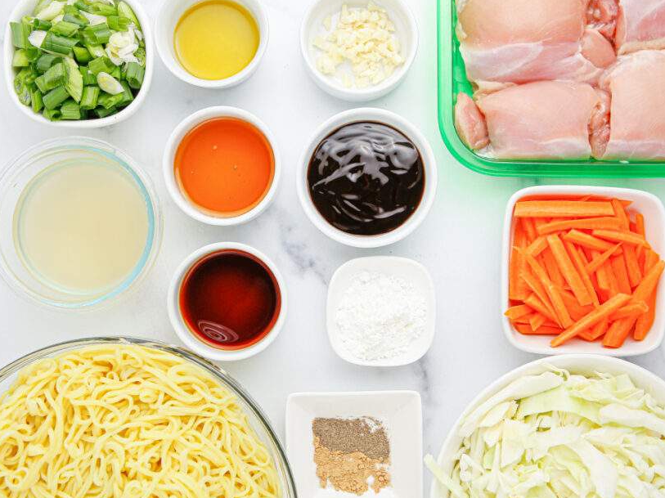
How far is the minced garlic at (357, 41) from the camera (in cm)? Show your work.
Endpoints: (311, 46), (401, 46)
Physical size: about 6.0 cm
Size in pixels = 401 - 311 = 90 px
Focal length: about 760 px
Distance from the camera = focal length * physical size / size in pixels = 760 * 6.0 / 90 = 50.7 cm
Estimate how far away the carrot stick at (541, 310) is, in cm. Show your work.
Endpoints: (527, 297), (558, 322)
Physical size: about 2.6 cm
Size in pixels = sqrt((558 - 527)^2 + (322 - 297)^2) = 40 px
Distance from the camera = focal length * physical size / size in pixels = 760 * 2.6 / 40 = 49.4 cm
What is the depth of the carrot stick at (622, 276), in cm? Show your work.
Endpoints: (616, 256), (626, 294)
Physical size: about 2.5 cm
Size in pixels = sqrt((626 - 616)^2 + (294 - 256)^2) = 39 px
Distance from the camera = focal length * physical size / size in pixels = 760 * 2.5 / 39 = 48.7 cm
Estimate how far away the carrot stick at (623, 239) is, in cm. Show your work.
Endpoints: (592, 233), (647, 242)
Physical size: about 3.6 cm
Size in pixels = sqrt((647 - 592)^2 + (242 - 233)^2) = 56 px
Distance from the camera = focal length * physical size / size in pixels = 760 * 3.6 / 56 = 48.9 cm
